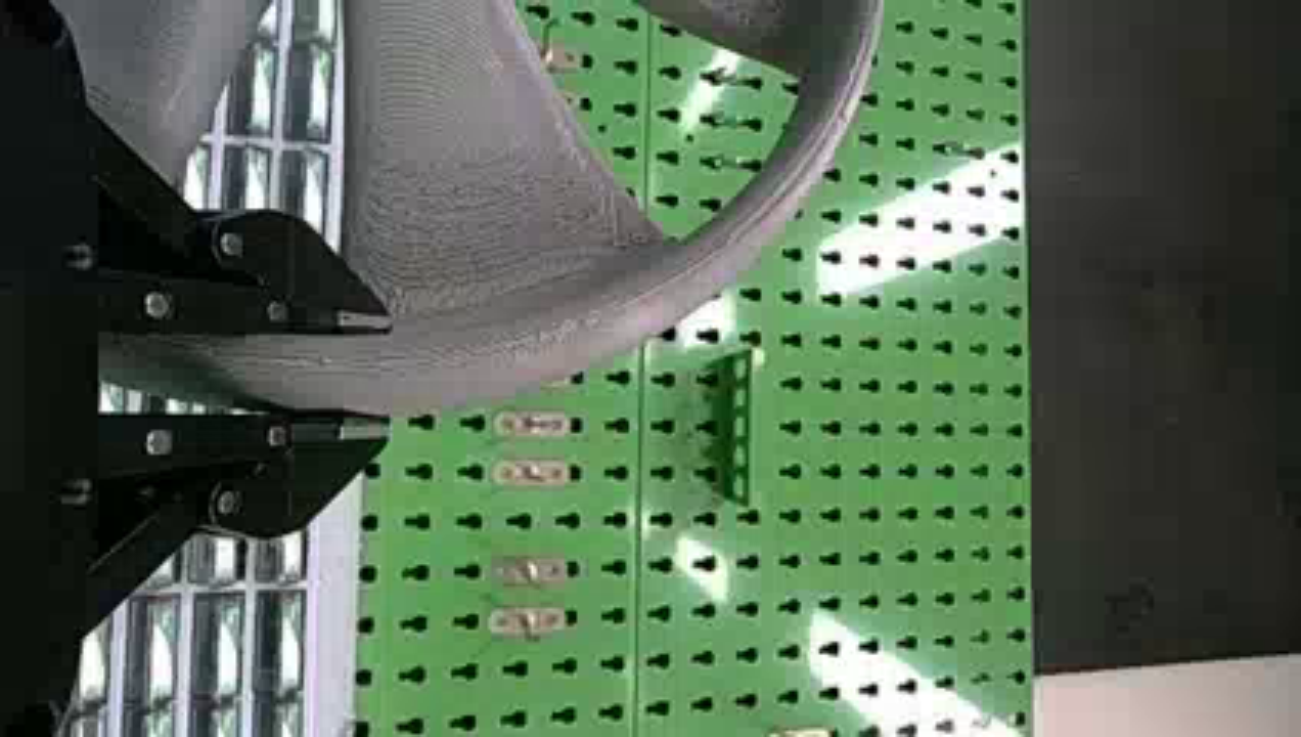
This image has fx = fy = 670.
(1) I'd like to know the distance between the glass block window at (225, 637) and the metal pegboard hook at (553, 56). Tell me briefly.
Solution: About 24.5 inches, straight-line.
